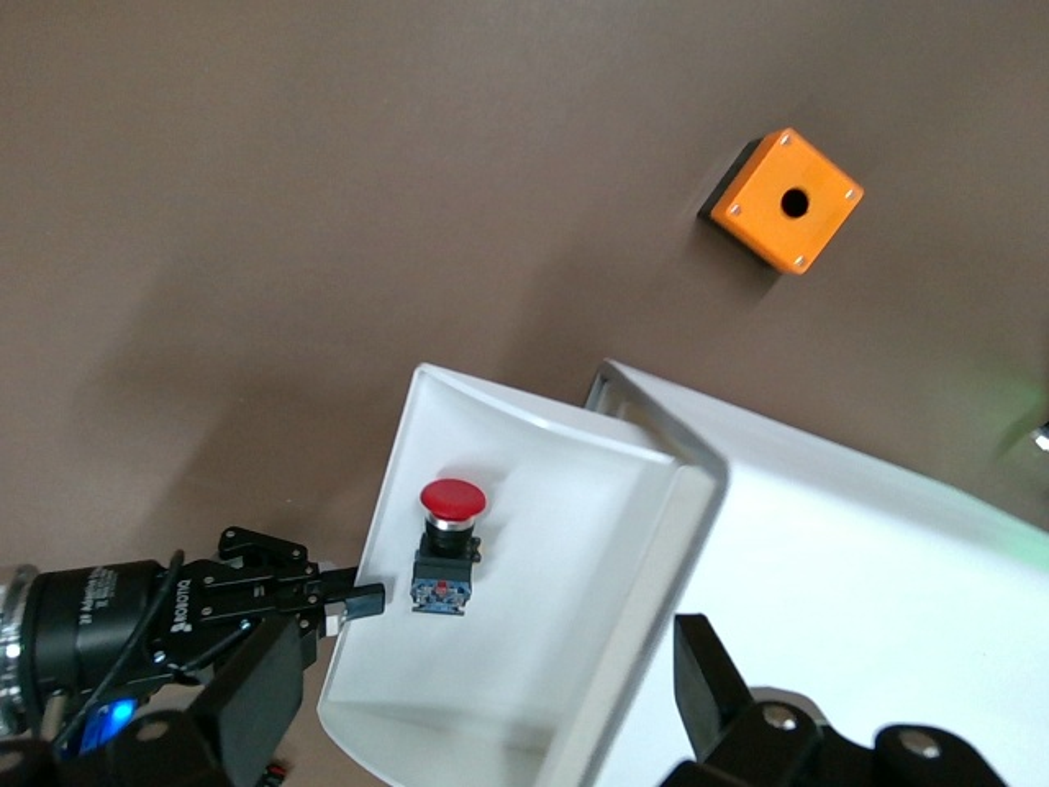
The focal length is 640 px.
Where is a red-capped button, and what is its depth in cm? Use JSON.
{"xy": [449, 499], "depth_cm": 37.7}
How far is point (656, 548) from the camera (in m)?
0.307
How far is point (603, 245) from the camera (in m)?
0.510
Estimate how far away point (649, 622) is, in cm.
30.4
